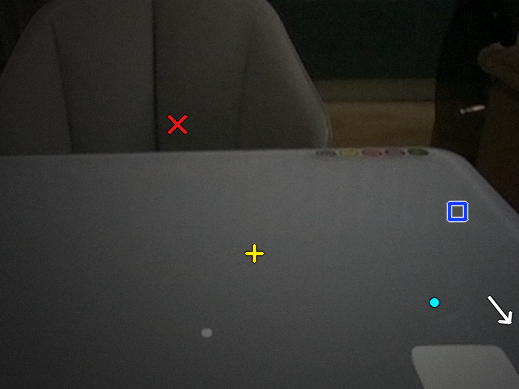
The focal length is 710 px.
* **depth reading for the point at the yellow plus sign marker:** 0.673 m
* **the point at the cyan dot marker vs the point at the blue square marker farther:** the point at the blue square marker
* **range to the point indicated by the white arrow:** 0.599 m
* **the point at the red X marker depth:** 0.987 m
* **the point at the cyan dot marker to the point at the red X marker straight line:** 0.490 m
